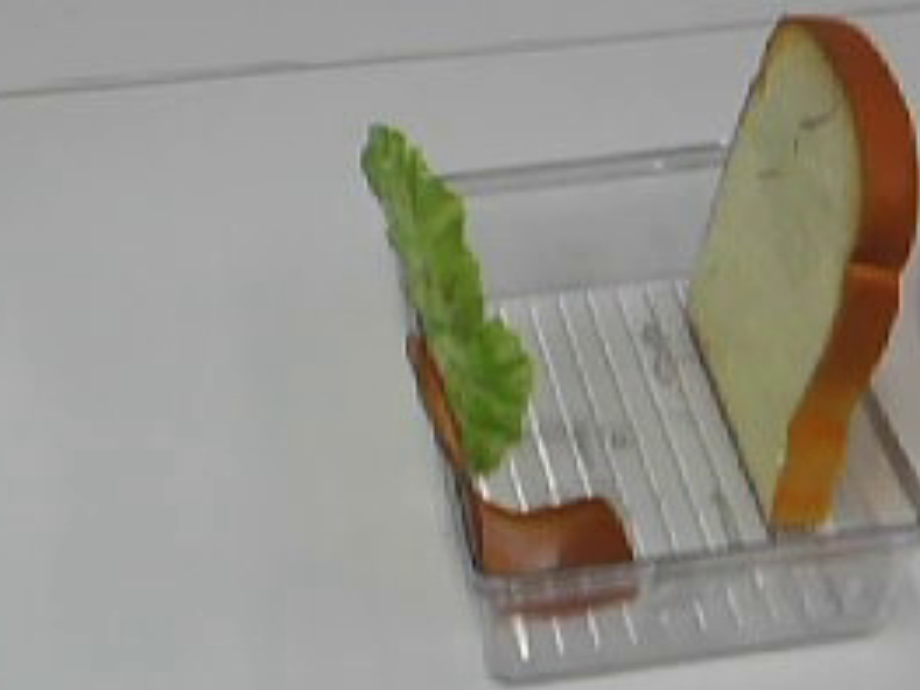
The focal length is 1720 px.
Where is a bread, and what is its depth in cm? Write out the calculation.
Pixel: (816, 208)
Opposite edges: (746, 465), (867, 40)
Apparent size = sqrt((867 - 746)**2 + (465 - 40)**2) = 442 px
Real size ~ 14.0 cm
Depth = focal length * real size / apparent size = 1720 * 14.0 / 442 = 54.5 cm
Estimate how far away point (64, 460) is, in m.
0.574
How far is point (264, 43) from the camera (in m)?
0.759
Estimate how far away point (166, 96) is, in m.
0.731
